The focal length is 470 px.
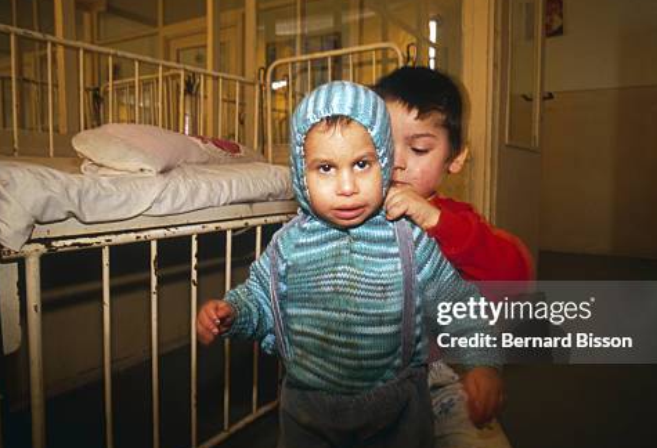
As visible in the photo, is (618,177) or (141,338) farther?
(618,177)

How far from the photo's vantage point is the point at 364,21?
14.0 feet

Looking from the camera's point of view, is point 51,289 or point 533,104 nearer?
point 51,289

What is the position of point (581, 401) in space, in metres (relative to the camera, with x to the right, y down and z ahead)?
(0.96, 0.67, 1.73)

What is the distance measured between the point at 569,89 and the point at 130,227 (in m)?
4.74

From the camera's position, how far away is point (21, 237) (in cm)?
90

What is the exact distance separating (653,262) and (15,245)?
4.80 metres

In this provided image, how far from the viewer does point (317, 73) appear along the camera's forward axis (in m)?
4.42

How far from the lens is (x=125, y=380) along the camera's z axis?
2.08 metres

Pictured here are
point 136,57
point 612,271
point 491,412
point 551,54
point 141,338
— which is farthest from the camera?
point 551,54

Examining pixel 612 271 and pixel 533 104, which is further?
pixel 612 271

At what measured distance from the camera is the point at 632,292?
2837mm

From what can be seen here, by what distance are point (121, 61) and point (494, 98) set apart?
4.23 m

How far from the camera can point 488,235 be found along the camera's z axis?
2.83 feet

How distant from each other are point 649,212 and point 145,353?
444 cm

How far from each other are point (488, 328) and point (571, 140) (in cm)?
458

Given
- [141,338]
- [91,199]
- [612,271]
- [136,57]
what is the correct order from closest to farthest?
[91,199]
[136,57]
[141,338]
[612,271]

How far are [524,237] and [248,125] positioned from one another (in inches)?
75.6

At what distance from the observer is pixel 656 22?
4096 millimetres

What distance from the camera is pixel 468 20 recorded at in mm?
2020

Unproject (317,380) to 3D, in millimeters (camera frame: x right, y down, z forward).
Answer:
(-19, 272, 807)

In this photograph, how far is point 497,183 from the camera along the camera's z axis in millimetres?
2100

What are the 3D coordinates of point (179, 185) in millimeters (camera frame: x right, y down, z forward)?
(-390, -100, 1233)
